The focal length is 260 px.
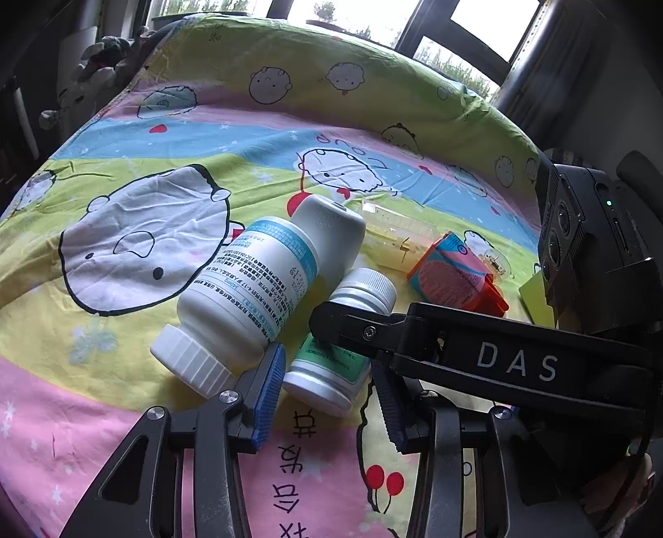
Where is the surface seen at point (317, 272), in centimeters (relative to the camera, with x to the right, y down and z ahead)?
(-0.7, -0.6, 14.6)

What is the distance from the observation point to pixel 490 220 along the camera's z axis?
1.197 ft

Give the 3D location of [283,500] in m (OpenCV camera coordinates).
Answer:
(-0.022, 0.104, 0.088)

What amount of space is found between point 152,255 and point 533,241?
0.647 meters

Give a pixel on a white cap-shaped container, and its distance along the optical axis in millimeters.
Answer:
(332, 232), 153 millimeters

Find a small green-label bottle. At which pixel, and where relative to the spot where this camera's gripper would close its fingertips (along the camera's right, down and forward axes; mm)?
(340, 356), offset (5, -3, -24)

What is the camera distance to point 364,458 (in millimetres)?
111

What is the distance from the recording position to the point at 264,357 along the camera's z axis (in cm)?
10.1

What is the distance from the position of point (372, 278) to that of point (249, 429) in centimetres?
10.2

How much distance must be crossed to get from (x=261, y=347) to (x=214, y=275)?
0.126 feet

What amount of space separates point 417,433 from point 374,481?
0.070 meters

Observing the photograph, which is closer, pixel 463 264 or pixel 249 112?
pixel 463 264

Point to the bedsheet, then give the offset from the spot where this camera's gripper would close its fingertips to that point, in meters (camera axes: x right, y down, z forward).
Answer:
(207, 145), offset (-0.142, -0.197, 0.114)

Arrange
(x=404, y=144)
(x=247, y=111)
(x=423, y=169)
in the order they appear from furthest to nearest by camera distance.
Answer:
(x=404, y=144) > (x=423, y=169) > (x=247, y=111)

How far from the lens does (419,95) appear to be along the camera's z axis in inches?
16.03

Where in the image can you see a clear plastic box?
(398, 232)

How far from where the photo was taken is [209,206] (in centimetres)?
19.2

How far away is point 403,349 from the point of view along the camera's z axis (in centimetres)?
6.3

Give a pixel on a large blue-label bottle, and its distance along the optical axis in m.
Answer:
(245, 286), 0.107 m

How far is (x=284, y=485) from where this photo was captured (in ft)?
0.309

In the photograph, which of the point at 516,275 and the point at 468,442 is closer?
the point at 468,442

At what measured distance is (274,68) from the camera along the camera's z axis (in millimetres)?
331
